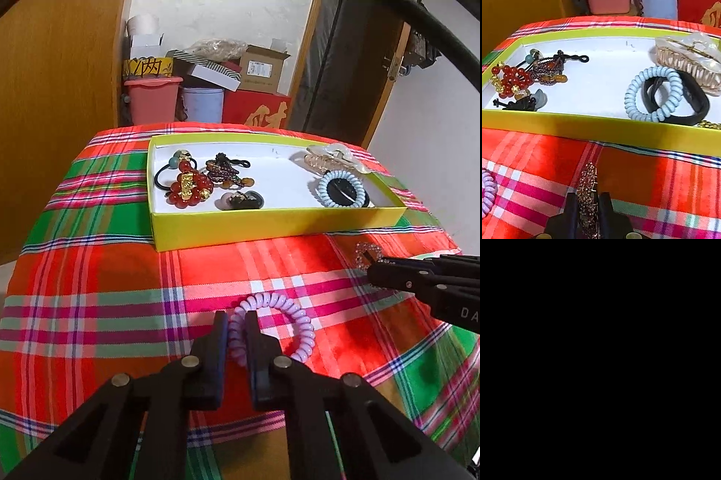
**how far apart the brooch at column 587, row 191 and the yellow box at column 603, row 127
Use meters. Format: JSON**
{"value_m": 0.049}

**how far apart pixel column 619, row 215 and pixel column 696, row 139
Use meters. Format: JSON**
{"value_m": 0.079}

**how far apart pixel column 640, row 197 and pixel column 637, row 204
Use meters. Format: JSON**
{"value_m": 0.006}

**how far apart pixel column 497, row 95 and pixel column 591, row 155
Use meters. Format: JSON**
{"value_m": 0.154}

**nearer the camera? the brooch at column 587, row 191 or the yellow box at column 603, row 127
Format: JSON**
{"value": "brooch"}

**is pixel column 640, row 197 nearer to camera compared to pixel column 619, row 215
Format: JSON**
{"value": false}

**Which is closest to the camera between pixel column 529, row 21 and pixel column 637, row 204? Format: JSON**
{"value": "pixel column 637, row 204"}

